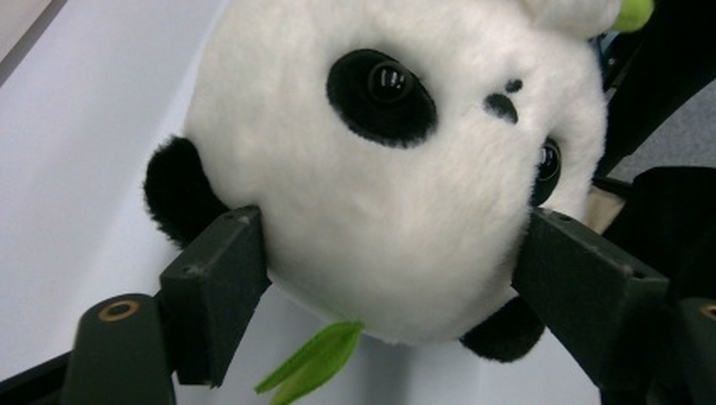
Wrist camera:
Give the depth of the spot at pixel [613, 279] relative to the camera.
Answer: 2.5 in
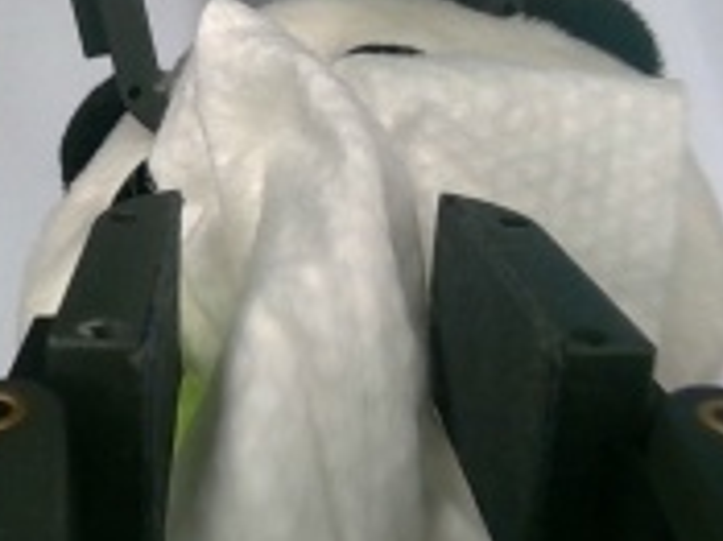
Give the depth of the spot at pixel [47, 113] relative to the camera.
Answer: 10.2 in
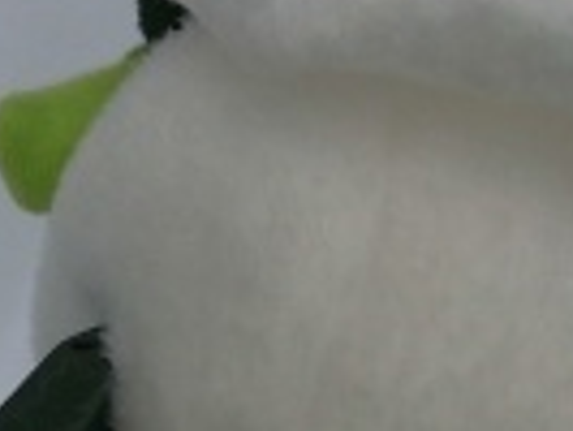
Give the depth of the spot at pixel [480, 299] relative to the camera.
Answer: 2.7 in
